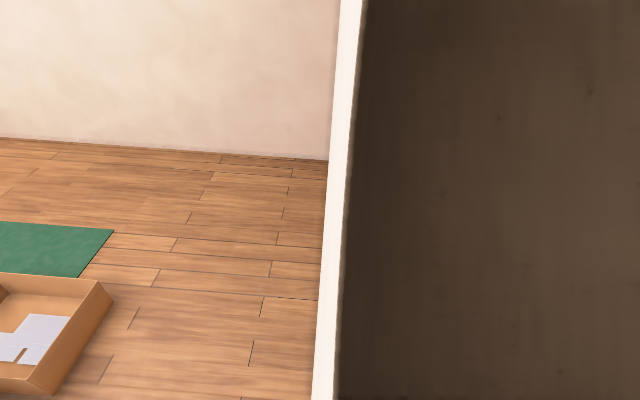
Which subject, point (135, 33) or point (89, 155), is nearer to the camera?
point (135, 33)

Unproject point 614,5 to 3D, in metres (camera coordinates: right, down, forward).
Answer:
(0.087, -0.058, 0.090)

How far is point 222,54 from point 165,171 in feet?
3.364

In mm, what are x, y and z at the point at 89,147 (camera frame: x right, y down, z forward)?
(-2028, -462, 2660)

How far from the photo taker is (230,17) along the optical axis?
197.9cm

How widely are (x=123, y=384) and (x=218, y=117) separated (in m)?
1.868

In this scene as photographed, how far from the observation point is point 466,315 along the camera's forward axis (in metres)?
0.165

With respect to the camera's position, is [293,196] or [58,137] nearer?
[293,196]

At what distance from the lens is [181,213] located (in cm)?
210.2

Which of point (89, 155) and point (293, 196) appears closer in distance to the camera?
point (293, 196)

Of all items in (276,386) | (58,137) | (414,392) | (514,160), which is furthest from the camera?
(58,137)

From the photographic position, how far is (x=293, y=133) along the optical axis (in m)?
2.514

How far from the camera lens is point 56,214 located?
6.707 ft

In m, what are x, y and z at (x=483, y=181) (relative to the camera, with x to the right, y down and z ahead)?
(0.085, -0.010, 0.157)

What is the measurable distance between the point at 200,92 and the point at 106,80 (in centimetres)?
71.9

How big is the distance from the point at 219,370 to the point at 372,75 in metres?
1.386

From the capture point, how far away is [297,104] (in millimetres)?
2344

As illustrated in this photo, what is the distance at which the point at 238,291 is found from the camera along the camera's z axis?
5.482ft

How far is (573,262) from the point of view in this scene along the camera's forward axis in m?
0.097

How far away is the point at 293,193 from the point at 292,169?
0.312 metres

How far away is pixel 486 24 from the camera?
16.7 cm

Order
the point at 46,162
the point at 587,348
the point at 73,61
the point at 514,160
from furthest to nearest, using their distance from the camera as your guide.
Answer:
the point at 46,162 > the point at 73,61 > the point at 514,160 > the point at 587,348

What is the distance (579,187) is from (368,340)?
1.397ft
